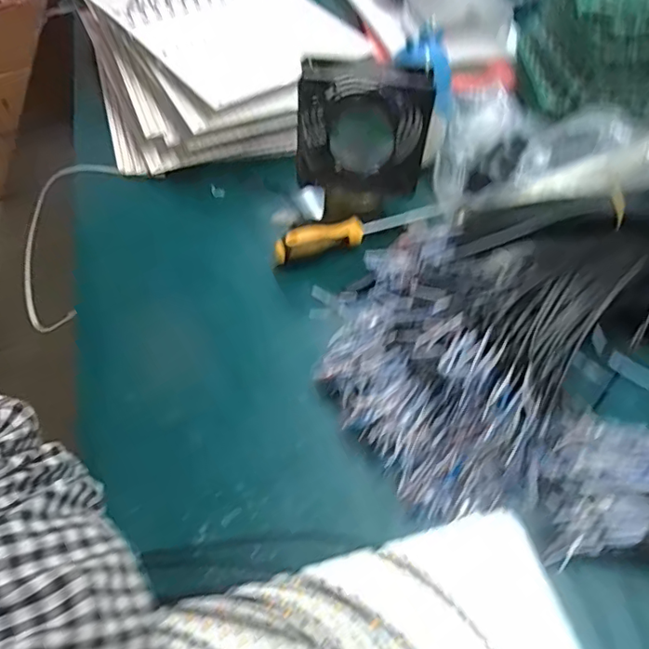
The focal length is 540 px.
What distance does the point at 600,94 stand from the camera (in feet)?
1.986

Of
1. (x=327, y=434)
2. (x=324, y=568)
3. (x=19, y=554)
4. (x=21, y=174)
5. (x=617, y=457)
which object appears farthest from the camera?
(x=21, y=174)

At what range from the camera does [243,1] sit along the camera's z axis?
71.1cm

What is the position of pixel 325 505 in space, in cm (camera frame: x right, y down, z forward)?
(0.1, 12.8, 38.4)

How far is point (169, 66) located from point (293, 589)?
21.64 inches

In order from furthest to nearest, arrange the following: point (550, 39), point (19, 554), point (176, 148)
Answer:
1. point (550, 39)
2. point (176, 148)
3. point (19, 554)

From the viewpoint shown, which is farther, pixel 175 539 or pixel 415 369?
pixel 415 369

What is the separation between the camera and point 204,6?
27.06 inches

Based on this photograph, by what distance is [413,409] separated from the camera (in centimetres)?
40.0

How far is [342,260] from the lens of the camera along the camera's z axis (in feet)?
1.749

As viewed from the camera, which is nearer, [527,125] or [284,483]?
[284,483]

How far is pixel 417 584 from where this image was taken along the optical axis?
327 millimetres

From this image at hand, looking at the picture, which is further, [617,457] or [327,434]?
[327,434]

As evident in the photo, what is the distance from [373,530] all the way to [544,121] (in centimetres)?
49.3

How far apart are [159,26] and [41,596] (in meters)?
0.632

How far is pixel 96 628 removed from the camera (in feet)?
0.821

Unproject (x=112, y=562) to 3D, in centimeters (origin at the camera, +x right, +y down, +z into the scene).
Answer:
(-11.1, 12.4, 28.3)

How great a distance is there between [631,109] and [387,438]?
492mm

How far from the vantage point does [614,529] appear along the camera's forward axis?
0.344 m

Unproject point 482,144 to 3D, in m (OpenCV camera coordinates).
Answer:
(0.173, -0.198, 0.599)

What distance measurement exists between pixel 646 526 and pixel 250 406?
11.22 inches

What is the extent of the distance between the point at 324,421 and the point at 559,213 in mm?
261

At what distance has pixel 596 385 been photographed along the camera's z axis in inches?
15.85
